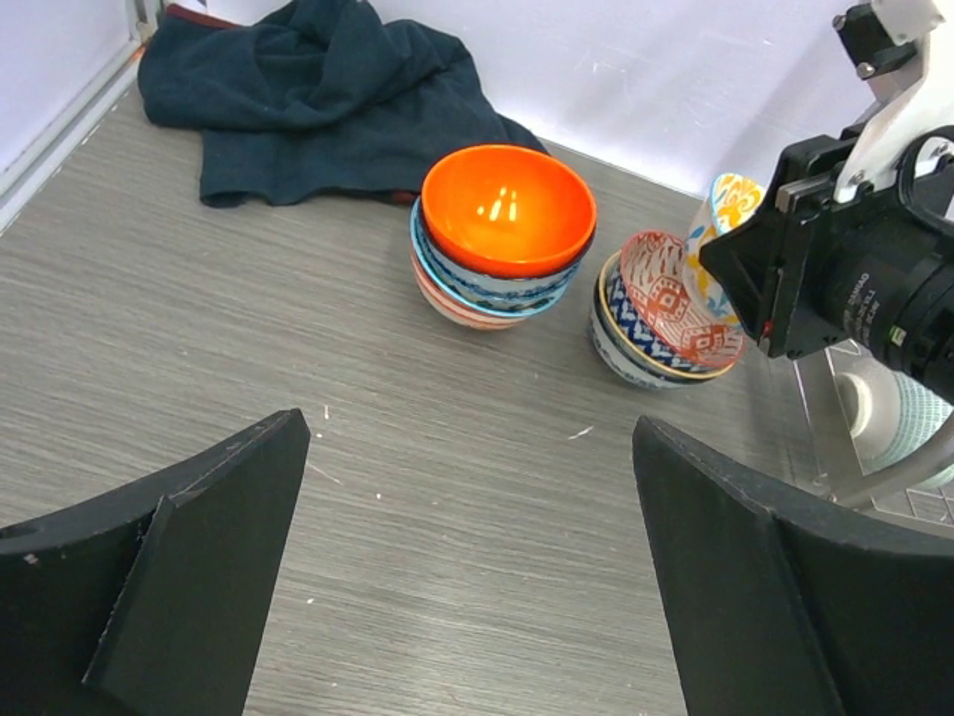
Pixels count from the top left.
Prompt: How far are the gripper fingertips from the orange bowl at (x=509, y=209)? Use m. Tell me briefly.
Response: Close to 0.280 m.

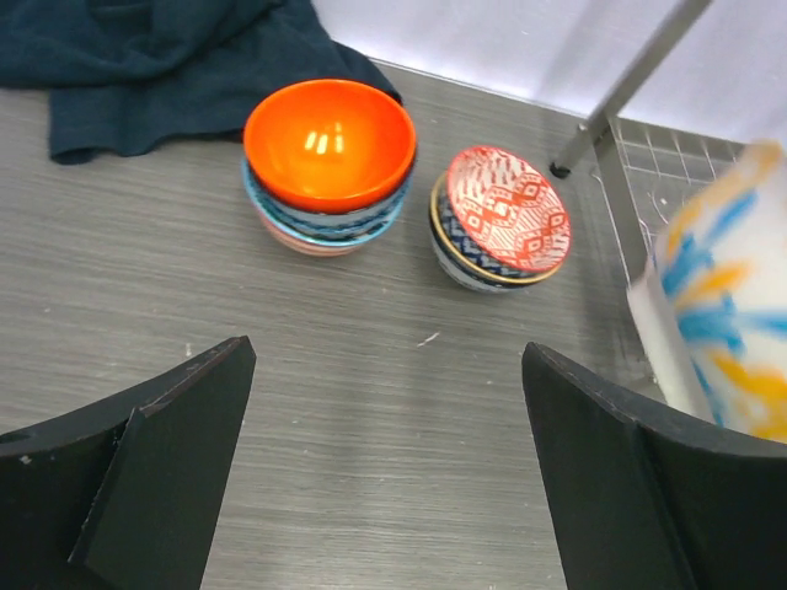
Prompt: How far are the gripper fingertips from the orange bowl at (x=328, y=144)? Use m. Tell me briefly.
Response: Close to 0.238 m.

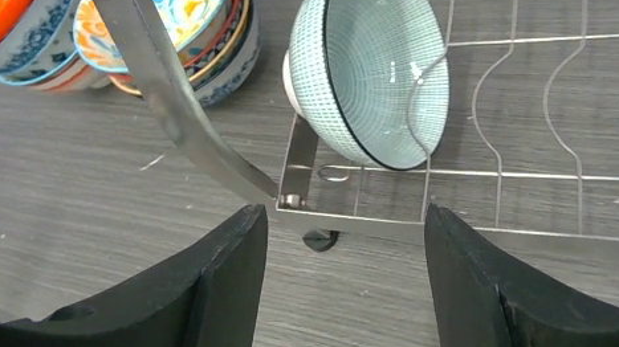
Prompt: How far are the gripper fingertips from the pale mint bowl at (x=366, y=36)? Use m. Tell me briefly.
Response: Close to 0.180 m.

